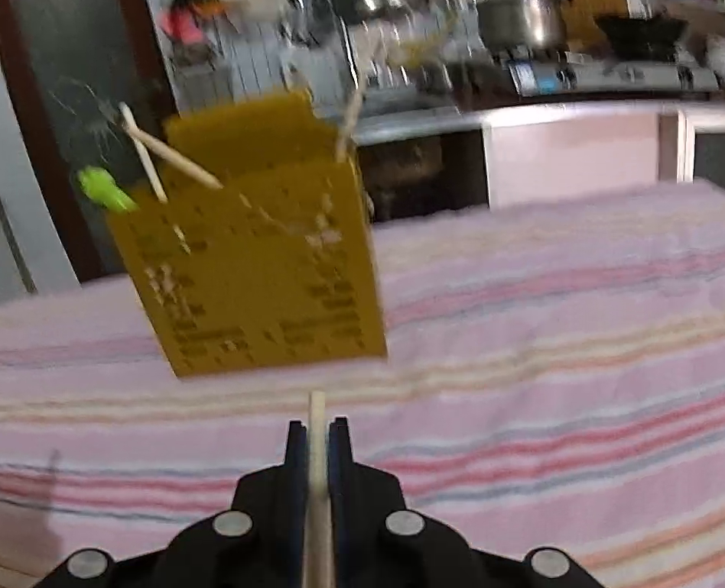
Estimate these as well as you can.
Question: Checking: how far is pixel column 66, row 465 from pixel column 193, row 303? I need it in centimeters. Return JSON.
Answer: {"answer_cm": 13.7}

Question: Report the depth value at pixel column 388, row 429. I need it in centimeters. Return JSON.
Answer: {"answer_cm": 24.0}

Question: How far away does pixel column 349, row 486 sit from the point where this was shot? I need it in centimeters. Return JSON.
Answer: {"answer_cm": 9.0}

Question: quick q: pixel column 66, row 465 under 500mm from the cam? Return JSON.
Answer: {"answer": true}

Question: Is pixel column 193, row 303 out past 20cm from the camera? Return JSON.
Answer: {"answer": true}

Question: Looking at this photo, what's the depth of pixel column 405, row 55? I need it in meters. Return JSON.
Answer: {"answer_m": 1.346}

